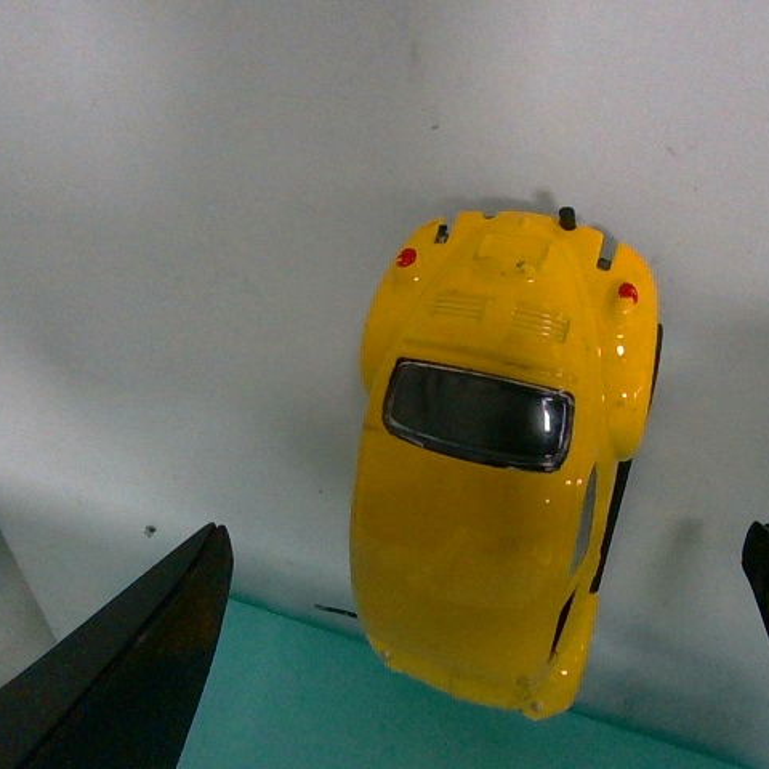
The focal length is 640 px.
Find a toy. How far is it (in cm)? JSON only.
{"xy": [511, 332], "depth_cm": 8.4}
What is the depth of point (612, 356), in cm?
8.6
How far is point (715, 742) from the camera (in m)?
0.15
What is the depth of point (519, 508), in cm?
8.5
